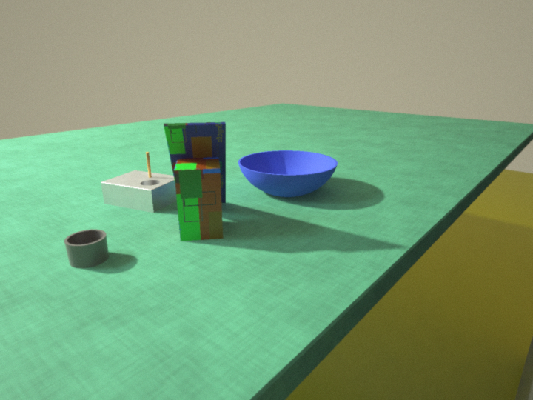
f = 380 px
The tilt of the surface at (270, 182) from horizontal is 62 degrees.
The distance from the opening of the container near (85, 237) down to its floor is 21 millimeters.
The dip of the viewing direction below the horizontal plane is 20 degrees.
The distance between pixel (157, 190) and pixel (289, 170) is 245 millimeters.
